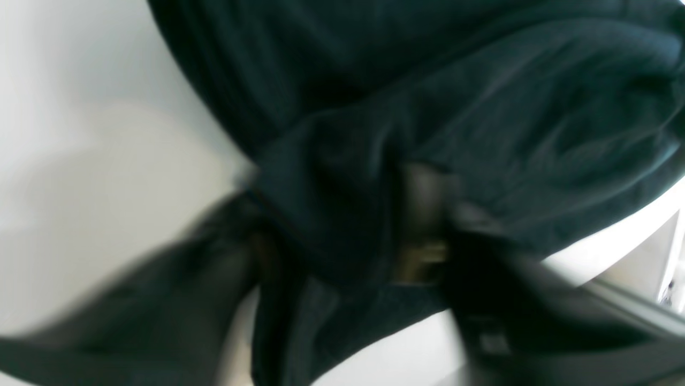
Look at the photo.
(1) Is the gap between the camera and the spot at (x=407, y=366) smaller than 10 cm? (yes/no)
Solution: No
(2) Is the gap between the camera and the spot at (x=20, y=162) smaller than 19 cm? (yes/no)
Solution: Yes
(3) Is the gap between the camera and the spot at (x=121, y=68) smaller than 16 cm? (yes/no)
Solution: Yes
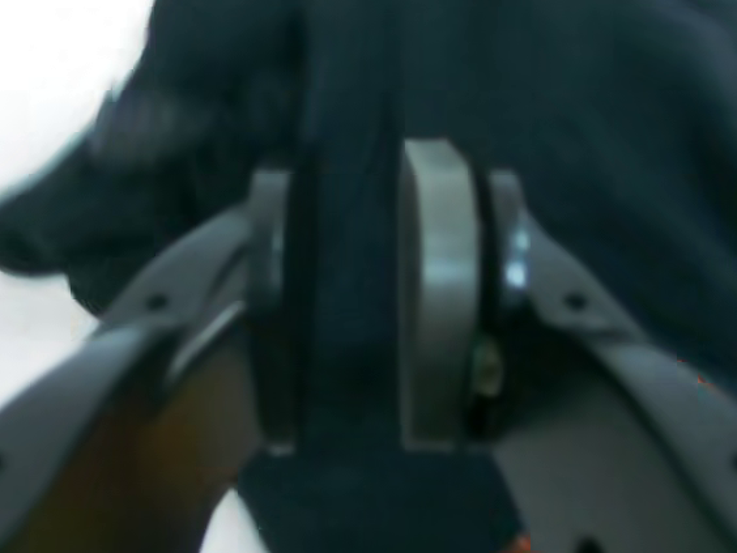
(4) Is the gap between the camera and the spot at (x=438, y=356) smaller than 23 cm? (yes/no)
Solution: Yes
(5) Is the gap between the camera and the spot at (x=277, y=411) smaller than 20 cm? (yes/no)
Solution: Yes
(6) Is the gap between the camera and the spot at (x=118, y=22) smaller than 10 cm? (yes/no)
Solution: No
